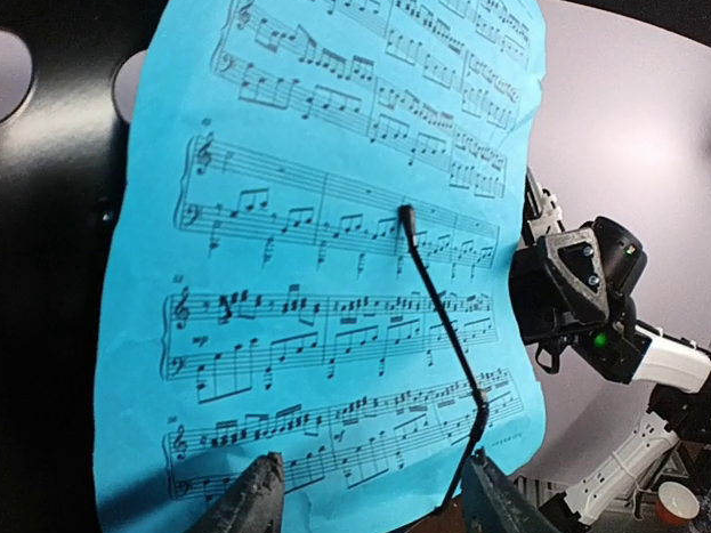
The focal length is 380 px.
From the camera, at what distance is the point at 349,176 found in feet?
0.460

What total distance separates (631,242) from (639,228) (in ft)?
1.094

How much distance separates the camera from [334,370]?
0.147 m

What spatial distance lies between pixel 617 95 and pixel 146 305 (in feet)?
2.269

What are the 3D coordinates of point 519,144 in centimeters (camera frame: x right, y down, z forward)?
(9.4, -7.1, 20.1)

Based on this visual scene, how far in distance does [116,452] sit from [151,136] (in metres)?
0.089

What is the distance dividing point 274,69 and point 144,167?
0.051m

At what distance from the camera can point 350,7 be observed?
12.2 cm

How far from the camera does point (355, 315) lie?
0.497 feet

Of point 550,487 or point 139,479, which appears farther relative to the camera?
point 550,487

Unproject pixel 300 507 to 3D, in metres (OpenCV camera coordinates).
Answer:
(-0.022, 0.091, 0.125)

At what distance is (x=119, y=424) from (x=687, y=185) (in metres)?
0.757

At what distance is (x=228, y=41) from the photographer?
9.4cm

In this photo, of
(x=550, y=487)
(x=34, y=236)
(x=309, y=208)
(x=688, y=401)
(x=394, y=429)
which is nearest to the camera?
(x=34, y=236)

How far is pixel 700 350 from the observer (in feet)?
1.172

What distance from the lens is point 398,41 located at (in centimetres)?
14.1

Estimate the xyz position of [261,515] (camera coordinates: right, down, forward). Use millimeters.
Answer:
(-22, 56, 73)

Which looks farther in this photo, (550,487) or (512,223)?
(550,487)

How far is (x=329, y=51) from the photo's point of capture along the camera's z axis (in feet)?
0.400

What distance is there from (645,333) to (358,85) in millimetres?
383

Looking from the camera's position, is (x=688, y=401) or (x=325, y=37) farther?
(x=688, y=401)

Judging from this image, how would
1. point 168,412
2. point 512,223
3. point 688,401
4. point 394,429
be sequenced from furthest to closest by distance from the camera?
point 688,401, point 512,223, point 394,429, point 168,412

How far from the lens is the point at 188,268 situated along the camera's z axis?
103 millimetres
